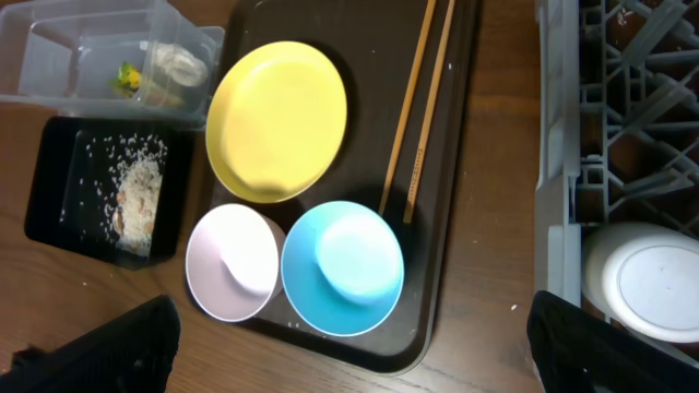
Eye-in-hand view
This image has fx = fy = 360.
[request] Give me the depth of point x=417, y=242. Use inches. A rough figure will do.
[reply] 13 in
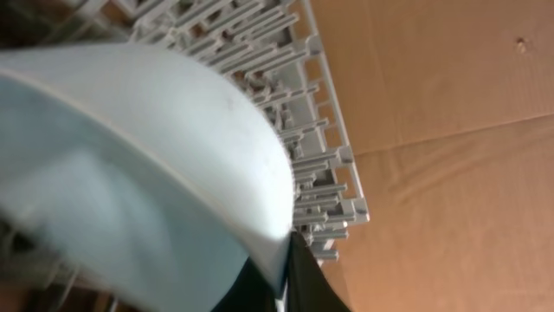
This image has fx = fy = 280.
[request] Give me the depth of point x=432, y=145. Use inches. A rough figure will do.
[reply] 20 in
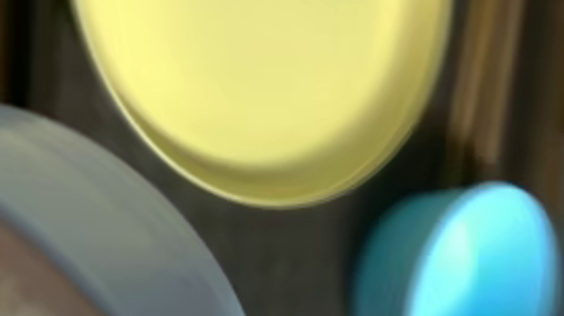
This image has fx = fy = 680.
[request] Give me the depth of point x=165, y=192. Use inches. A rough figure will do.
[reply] 10 in
